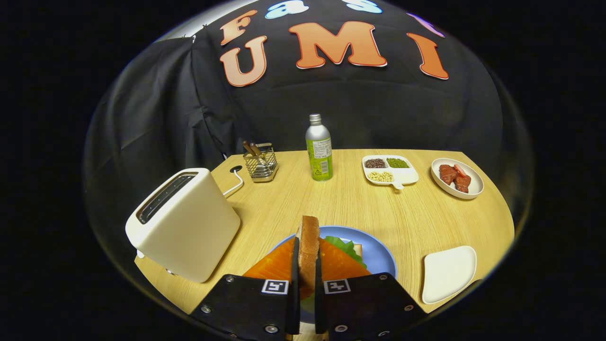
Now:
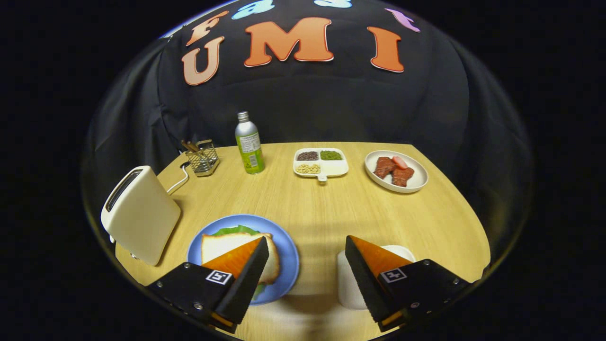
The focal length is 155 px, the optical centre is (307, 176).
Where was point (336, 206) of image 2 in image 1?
[414, 214]
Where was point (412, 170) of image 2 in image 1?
[469, 177]
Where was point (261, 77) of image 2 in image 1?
[314, 80]
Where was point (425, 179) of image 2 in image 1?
[481, 185]
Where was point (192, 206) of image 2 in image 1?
[253, 215]
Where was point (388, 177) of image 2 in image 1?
[452, 184]
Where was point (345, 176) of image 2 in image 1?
[416, 184]
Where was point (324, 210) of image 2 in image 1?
[405, 219]
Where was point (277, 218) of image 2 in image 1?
[361, 227]
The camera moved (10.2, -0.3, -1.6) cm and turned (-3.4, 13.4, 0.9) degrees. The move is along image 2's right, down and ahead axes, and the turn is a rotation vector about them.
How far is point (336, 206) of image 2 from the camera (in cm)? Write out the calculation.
Match in image 1: (414, 214)
Lens distortion: too large to triangulate
Depth ≈ 34.2 cm
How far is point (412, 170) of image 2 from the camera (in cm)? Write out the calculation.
Match in image 1: (469, 177)
Lens distortion: too large to triangulate
Depth ≈ 41.4 cm
